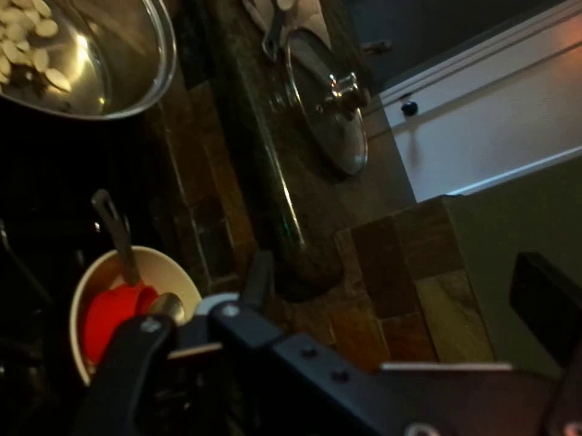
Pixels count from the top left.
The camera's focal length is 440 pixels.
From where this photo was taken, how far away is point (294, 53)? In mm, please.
Approximately 490 mm.
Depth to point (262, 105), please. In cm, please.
Roughly 44 cm.
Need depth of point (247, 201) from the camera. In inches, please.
20 in or so.
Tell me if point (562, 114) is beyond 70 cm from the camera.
Yes
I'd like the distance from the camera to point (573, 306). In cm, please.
12 cm.
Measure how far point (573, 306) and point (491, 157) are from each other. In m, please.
About 1.97 m.
